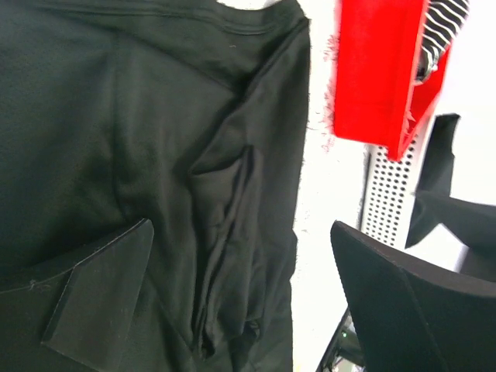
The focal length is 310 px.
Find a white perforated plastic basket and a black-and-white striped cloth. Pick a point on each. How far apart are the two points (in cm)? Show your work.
White perforated plastic basket: pixel (393, 180), depth ≈ 51.8 cm
Black-and-white striped cloth: pixel (446, 15), depth ≈ 33.8 cm
Gap in the image plane ≈ 18.3 cm
Depth gap = 51.8 - 33.8 = 18.0 cm
Distance = √(gap in the image plane² + depth gap²) = √(18.3² + 18.0²) = 25.7 cm
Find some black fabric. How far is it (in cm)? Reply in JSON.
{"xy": [157, 111], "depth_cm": 14.2}
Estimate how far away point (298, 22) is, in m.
0.207
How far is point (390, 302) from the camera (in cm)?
8.8
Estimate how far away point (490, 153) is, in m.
0.627
